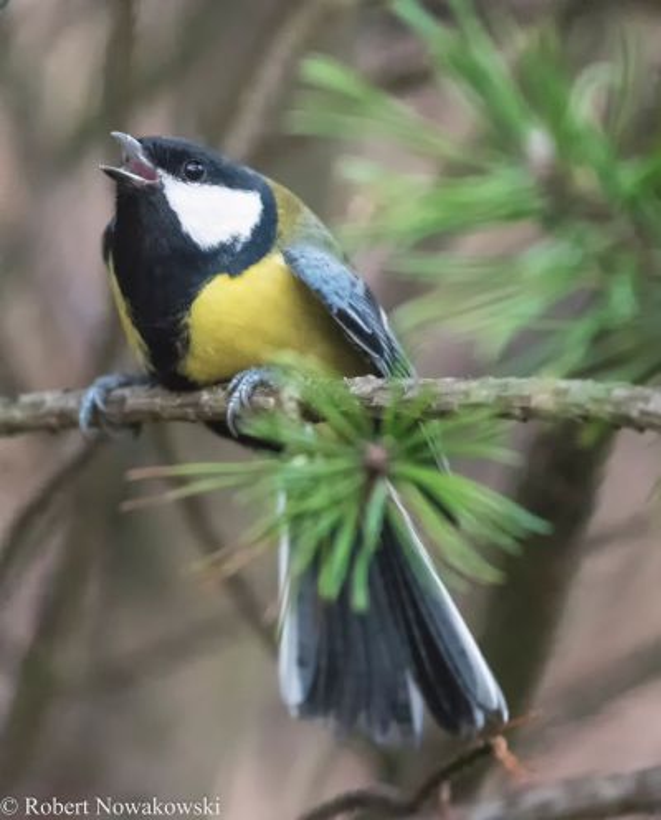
From the camera, how far is the spot at (405, 478)? Report lengths in mm. about 287 mm
please estimate depth for the spot at (177, 58)
Report lengths in mm. about 486 mm
Tell me how far it is between the bird located at (230, 326) and the spot at (405, 478). Report lengths in mm. about 107 mm
For this image, determine the depth of the bird located at (230, 326). Report lengths in mm. about 385 mm
What's the 3D distance the spot at (177, 58) to the spot at (354, 351)? Report lengths in mm. about 119 mm
